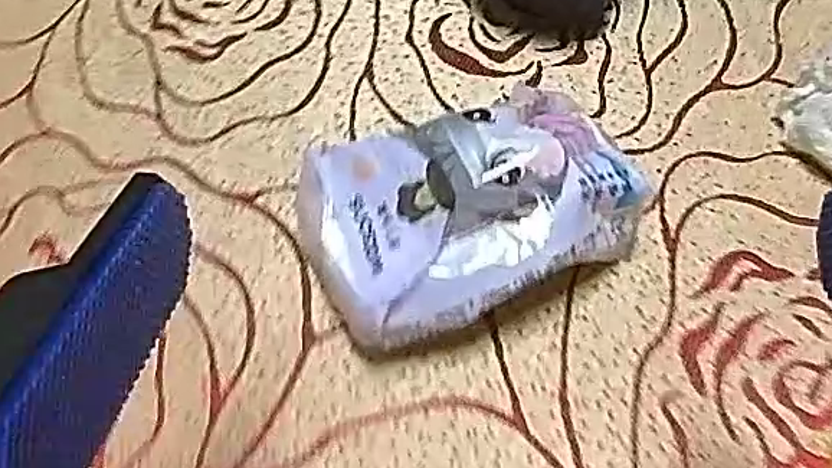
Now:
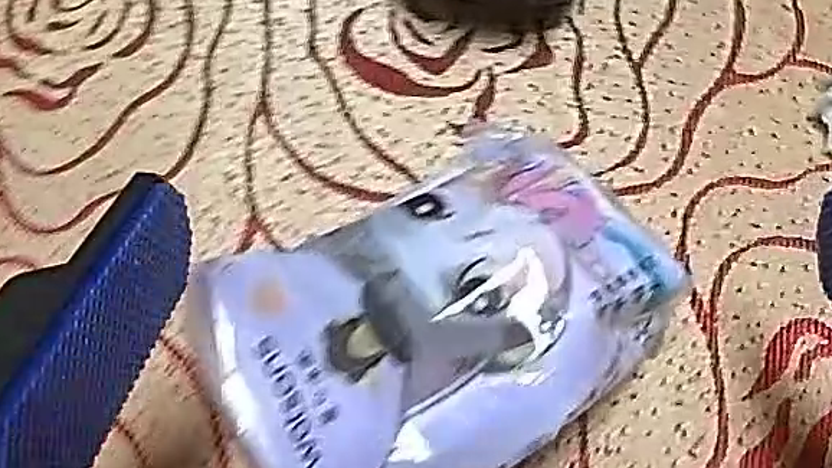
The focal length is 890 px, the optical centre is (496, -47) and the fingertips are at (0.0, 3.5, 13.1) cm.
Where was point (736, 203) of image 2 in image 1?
[706, 169]
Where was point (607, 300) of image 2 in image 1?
[590, 187]
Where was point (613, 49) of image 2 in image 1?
[633, 58]
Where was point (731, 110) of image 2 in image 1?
[714, 107]
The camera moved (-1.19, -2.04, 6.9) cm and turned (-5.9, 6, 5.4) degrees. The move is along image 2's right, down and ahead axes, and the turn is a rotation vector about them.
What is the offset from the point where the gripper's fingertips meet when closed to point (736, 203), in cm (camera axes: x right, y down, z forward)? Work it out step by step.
Same point in image 1: (706, 169)
Lens distortion: large, but it has little effect on this depth
Without the rotation = (706, 169) rotated by (5.9, -6, -5.4) degrees = (621, 55)
Shift in y = 55 − 203 = -148 px
Pixels from centre = 55 − (-47) = 102 px
Depth = (focal length × move down − pixels from centre × move ahead) ÷ shift = (890 × (-2.04) − 102 × 6.9) ÷ (-148) = (-1815.6 − 703.8) ÷ (-148) = -2519.4 ÷ (-148) = 17.0 cm
Right of the camera ≈ 4.8 cm
Down from the camera ≈ 5.0 cm
Offset = (right, down, depth) − fingertips = (4.8, 5.0, 17.0) − (0.0, 3.5, 13.1) = (4.8, 1.5, 3.9) cm
Would closing now pinch that exact spot? no
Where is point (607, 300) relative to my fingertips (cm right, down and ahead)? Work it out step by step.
Same point in image 1: (590, 187)
Lens distortion: large, but it has little effect on this depth
Without the rotation = (590, 187) rotated by (5.9, -6, -5.4) degrees = (512, 85)
Shift in y = 85 − 300 = -215 px
Pixels from centre = 85 − (-47) = 132 px
Depth = (focal length × move down − pixels from centre × move ahead) ÷ shift = (890 × (-2.04) − 132 × 6.9) ÷ (-215) = (-1815.6 − 910.8) ÷ (-215) = -2726.4 ÷ (-215) = 12.7 cm
Right of the camera ≈ 1.7 cm
Down from the camera ≈ 5.3 cm
Offset = (right, down, depth) − fingertips = (1.7, 5.3, 12.7) − (0.0, 3.5, 13.1) = (1.7, 1.8, -0.4) cm
Would closing now pinch that exact spot? maybe
